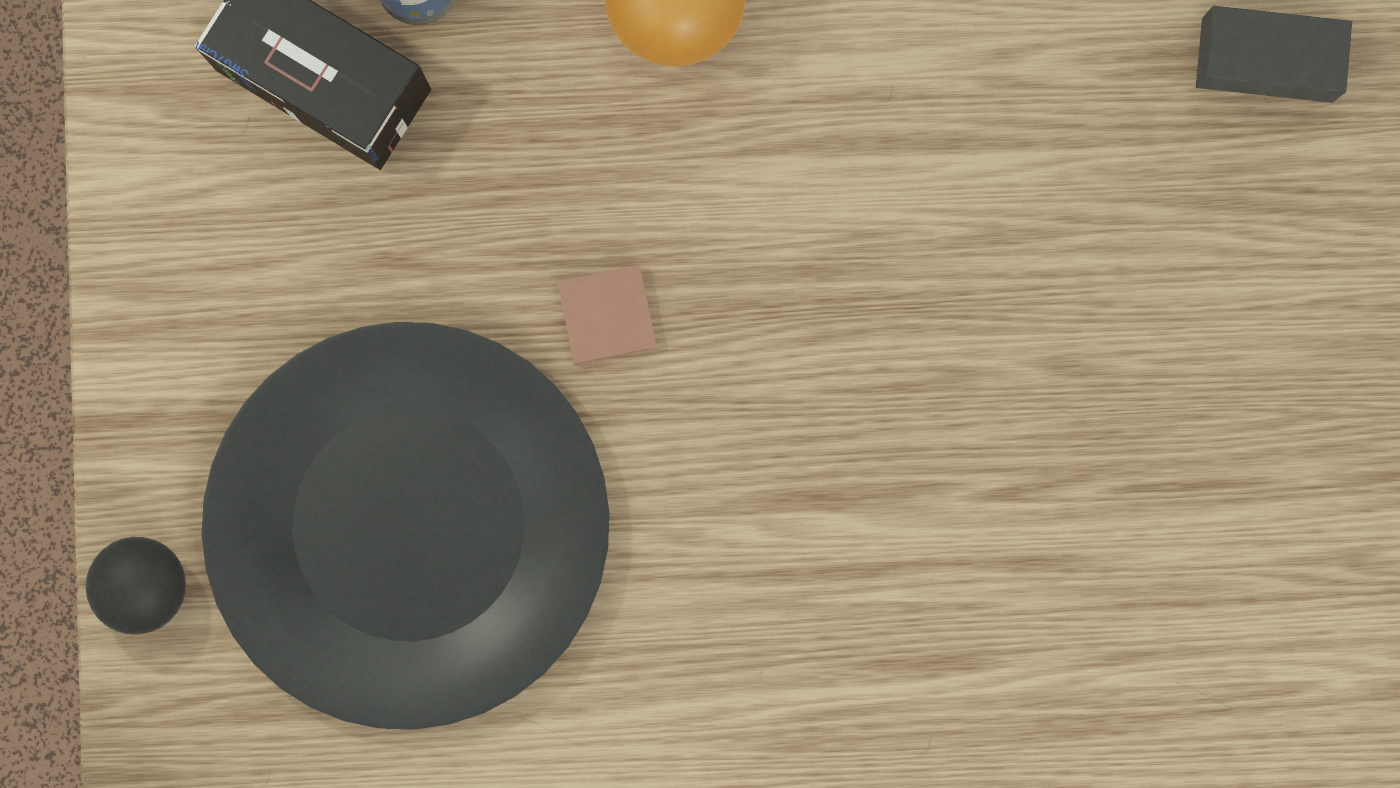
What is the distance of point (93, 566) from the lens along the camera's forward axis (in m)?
1.29

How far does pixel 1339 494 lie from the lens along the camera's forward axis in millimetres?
1345

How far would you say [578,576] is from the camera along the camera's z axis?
4.343 ft

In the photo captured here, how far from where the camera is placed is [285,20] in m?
1.30

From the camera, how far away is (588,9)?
4.495ft

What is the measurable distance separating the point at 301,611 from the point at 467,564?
3.98 inches

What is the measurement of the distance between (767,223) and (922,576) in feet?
0.76

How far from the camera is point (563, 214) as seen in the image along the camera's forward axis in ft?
4.46

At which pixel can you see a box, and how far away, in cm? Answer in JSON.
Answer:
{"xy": [318, 72], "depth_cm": 130.1}

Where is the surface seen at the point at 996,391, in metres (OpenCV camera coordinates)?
(0.178, -0.002, 1.350)

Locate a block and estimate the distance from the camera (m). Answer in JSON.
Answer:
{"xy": [1274, 54], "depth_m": 1.338}

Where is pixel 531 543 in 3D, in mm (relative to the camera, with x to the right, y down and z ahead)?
(-100, 89, 1335)

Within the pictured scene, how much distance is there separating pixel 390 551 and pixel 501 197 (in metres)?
0.22

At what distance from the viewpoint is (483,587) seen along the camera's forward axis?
1.33m

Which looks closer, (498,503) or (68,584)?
(498,503)

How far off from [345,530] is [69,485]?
1.03 m

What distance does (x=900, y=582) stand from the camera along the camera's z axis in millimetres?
1339

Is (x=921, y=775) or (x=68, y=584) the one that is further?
(x=68, y=584)
